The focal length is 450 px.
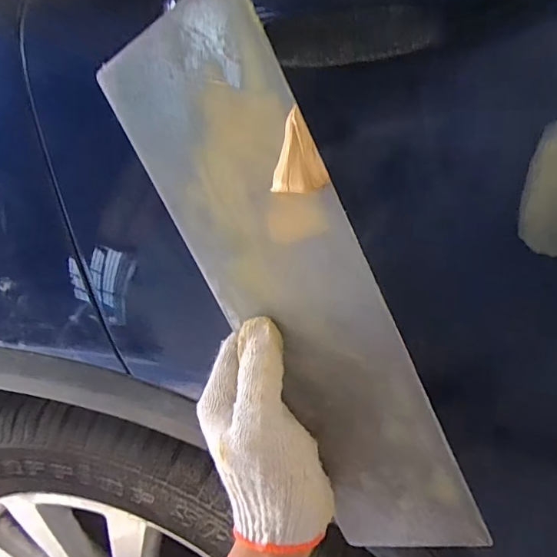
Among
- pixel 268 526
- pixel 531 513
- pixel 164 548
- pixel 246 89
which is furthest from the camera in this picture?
pixel 164 548

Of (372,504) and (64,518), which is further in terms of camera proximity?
(64,518)

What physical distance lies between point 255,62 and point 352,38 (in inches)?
4.01

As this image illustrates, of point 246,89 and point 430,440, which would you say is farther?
point 430,440

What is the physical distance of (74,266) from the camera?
0.34m

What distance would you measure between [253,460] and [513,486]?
37.6 centimetres

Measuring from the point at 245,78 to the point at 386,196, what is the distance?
0.11 metres

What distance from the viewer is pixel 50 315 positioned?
368 mm

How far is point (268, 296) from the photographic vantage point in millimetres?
262

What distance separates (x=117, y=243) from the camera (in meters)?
0.39

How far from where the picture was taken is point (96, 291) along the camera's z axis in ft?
1.16

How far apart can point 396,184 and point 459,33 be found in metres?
0.09

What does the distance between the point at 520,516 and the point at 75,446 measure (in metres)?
0.48

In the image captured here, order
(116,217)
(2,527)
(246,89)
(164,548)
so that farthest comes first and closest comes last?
(2,527)
(164,548)
(116,217)
(246,89)

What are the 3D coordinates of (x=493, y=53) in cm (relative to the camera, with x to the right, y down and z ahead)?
(12.0, -12.6, 24.9)

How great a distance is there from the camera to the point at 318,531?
267mm

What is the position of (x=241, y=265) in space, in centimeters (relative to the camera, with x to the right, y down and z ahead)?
(-2.1, -0.8, 26.1)

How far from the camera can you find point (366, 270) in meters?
0.23

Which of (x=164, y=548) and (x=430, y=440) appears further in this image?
(x=164, y=548)

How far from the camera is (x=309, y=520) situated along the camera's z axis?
0.25 m

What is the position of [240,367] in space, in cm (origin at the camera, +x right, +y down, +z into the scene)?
(-2.2, 5.2, 26.6)

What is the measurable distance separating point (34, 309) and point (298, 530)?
266 millimetres

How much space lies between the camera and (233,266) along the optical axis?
10.37 inches
